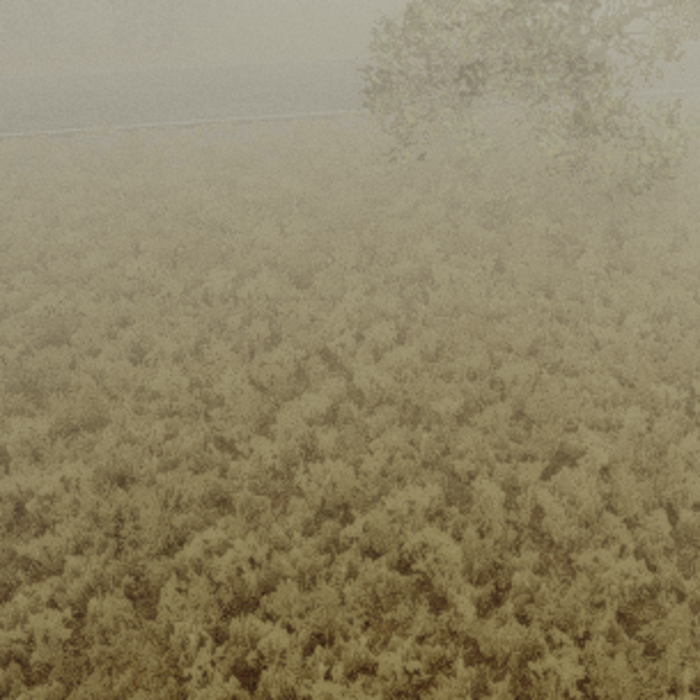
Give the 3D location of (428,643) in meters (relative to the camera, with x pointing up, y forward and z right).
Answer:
(-2.89, 8.19, 0.87)

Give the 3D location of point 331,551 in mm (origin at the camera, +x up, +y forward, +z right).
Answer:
(-2247, 9379, -116)

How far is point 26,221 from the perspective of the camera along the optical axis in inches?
691

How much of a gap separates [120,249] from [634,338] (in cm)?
1018

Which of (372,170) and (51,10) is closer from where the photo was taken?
(372,170)

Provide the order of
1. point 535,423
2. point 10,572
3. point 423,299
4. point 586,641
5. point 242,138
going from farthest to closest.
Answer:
point 242,138 > point 423,299 > point 535,423 > point 10,572 > point 586,641

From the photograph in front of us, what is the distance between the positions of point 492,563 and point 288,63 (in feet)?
78.5

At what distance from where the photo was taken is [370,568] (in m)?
8.66

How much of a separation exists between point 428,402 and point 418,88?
26.9 ft

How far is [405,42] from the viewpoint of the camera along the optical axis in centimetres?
1404

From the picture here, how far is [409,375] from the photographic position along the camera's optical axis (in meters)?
11.3

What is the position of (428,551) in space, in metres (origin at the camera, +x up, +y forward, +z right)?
(-2.20, 8.86, 0.95)

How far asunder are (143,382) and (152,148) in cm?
1105

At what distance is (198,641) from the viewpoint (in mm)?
8486

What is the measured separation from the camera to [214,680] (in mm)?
7902

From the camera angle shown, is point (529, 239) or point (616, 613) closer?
point (616, 613)

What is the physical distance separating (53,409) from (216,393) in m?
2.11

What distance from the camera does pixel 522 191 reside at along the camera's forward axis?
1533 centimetres

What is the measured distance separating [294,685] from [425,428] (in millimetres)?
3889

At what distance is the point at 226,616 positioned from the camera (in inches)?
352

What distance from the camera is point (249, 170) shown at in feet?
60.5

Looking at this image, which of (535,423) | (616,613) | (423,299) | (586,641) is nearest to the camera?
(586,641)

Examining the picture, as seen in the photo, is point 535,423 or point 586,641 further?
point 535,423
